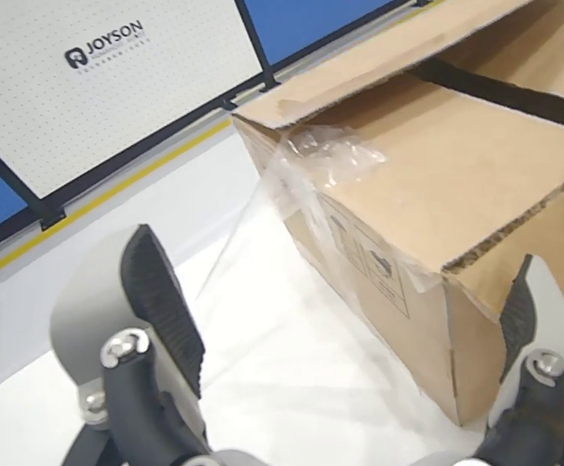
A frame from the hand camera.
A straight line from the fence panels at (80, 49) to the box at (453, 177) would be 2.25m long.
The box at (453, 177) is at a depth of 0.18m.
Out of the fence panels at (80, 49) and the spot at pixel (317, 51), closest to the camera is the fence panels at (80, 49).
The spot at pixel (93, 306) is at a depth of 0.09m.
